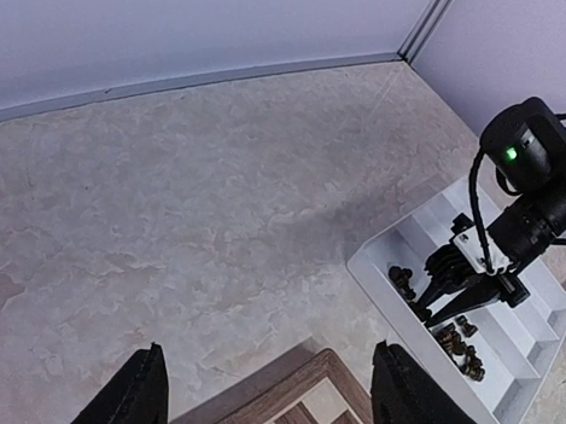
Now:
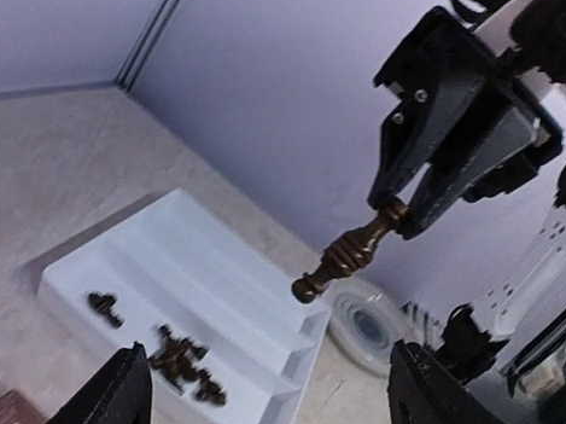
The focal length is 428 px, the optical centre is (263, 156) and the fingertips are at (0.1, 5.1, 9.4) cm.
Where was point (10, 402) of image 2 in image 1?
[324, 359]
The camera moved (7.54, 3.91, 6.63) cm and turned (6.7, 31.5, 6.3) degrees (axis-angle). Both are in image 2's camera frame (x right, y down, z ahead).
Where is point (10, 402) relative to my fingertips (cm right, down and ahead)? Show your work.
Match in image 1: (324, 359)
Lens distortion: too large to triangulate
Estimated depth: about 23.0 cm
Right of the camera: about -17.9 cm
Down from the camera: about 17.4 cm
From the fingertips = (right, down, depth) - fingertips = (-17.9, 17.4, 23.0) - (0.1, 5.1, 9.4) = (-18.0, 12.3, 13.6) cm
Is that point where the fingertips would close? no
